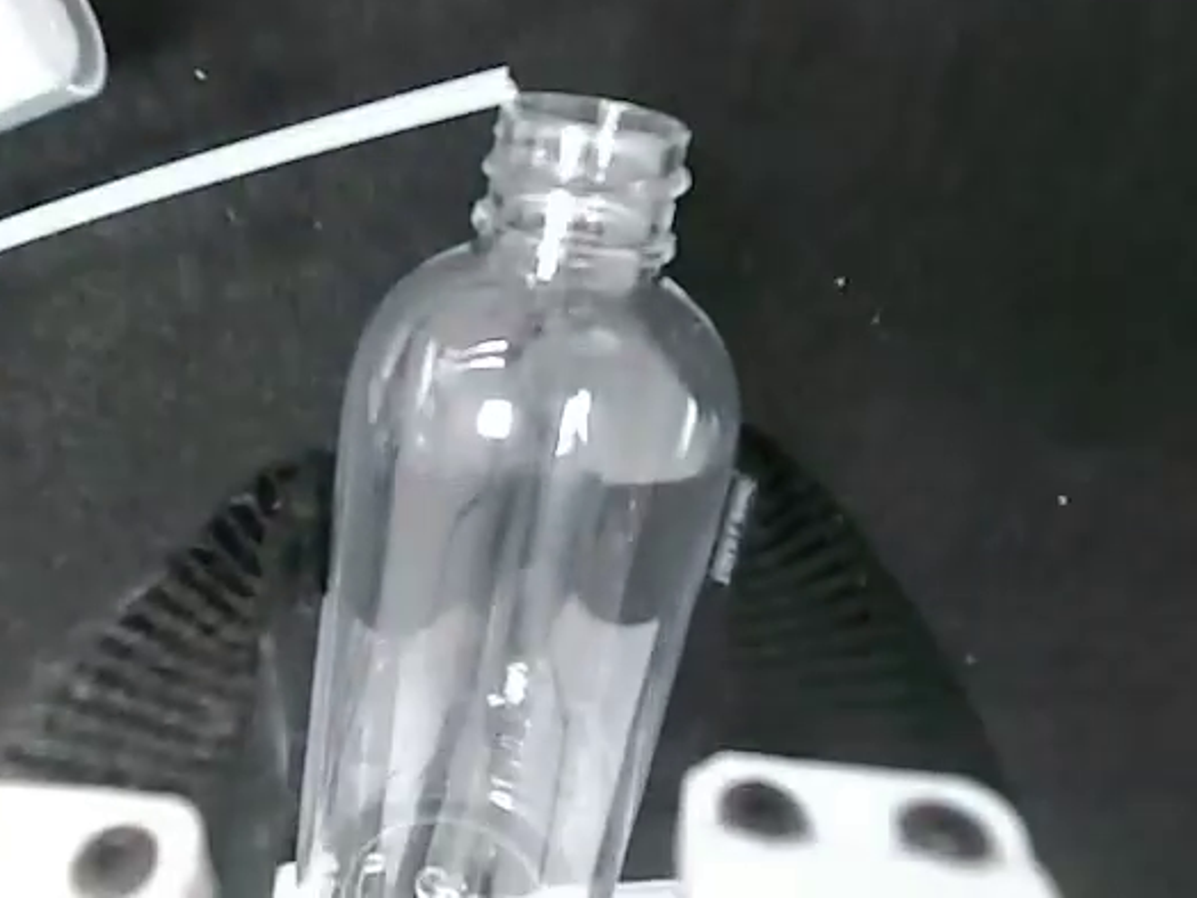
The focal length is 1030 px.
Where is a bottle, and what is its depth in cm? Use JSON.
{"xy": [542, 412], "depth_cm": 11.0}
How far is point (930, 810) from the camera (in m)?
0.077
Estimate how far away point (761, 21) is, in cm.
12.6
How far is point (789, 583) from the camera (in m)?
0.103
